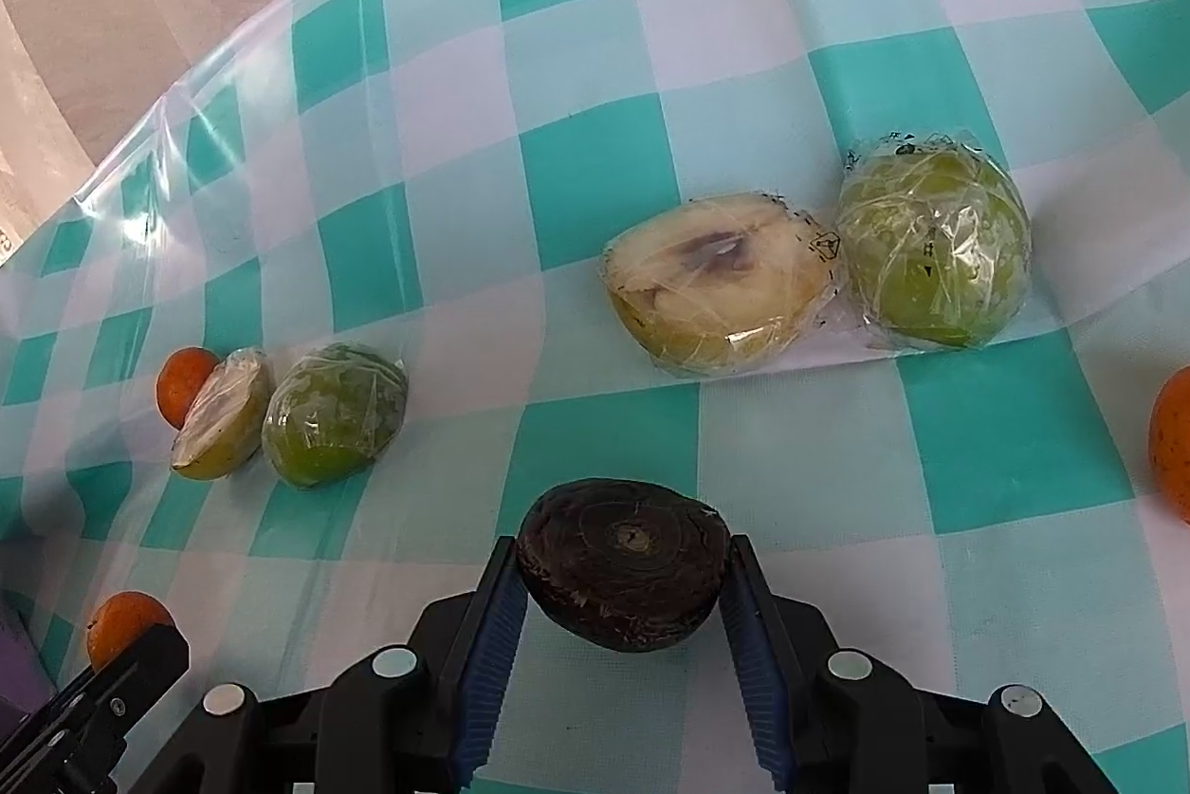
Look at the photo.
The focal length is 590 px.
<question>If the column index for the small orange fruit at x=191, y=365 were accidentally copied from the dark wrinkled fruit at x=622, y=562, would it be too small or too large, with columns numbered left to right?</question>
<answer>Too large</answer>
<question>To grab the dark wrinkled fruit at x=622, y=562 from the side while staying clear of the small orange fruit at x=191, y=365, approach from its left or right side, camera's view?</question>
<answer>Right</answer>
<question>Would the small orange fruit at x=191, y=365 need a longer hook than the dark wrinkled fruit at x=622, y=562 to pull it in to the camera?</question>
<answer>Yes</answer>
<question>If a scanner read this picture from top to bottom, which of the dark wrinkled fruit at x=622, y=562 or the small orange fruit at x=191, y=365 would get scanned first?</question>
<answer>The small orange fruit</answer>
